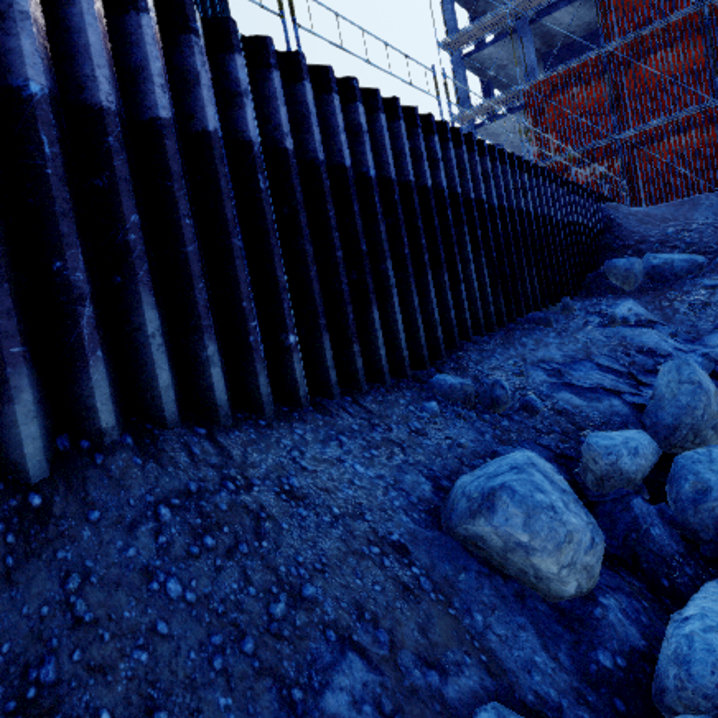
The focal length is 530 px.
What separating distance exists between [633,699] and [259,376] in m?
3.85

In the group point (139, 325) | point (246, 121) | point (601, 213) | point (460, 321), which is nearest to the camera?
point (139, 325)

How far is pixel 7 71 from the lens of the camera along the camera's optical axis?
149 inches

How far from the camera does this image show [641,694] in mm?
3475

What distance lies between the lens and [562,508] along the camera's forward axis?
3800mm

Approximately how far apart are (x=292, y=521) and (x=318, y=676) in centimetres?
111

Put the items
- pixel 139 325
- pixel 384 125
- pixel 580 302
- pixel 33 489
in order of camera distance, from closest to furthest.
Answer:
pixel 33 489, pixel 139 325, pixel 384 125, pixel 580 302

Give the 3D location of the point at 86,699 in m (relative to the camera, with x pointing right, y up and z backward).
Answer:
(-1.41, -1.76, -2.77)

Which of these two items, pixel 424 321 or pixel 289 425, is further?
pixel 424 321

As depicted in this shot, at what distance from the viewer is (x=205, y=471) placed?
4056mm

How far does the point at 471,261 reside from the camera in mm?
8932

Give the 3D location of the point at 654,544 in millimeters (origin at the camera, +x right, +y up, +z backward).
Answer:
(2722, -1704, -4720)

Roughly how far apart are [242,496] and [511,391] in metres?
4.36

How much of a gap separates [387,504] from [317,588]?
43.7 inches

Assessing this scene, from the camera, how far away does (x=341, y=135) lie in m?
6.52

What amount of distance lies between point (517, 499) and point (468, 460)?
181cm

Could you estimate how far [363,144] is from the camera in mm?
6898

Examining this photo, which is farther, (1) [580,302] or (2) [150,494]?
(1) [580,302]

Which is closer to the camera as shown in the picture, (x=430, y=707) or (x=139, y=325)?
(x=430, y=707)

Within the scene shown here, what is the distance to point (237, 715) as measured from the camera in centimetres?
286

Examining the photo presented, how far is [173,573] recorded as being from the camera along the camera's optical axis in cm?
336

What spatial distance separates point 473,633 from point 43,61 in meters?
5.12

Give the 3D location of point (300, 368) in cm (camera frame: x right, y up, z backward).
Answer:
(-59, -10, -547)
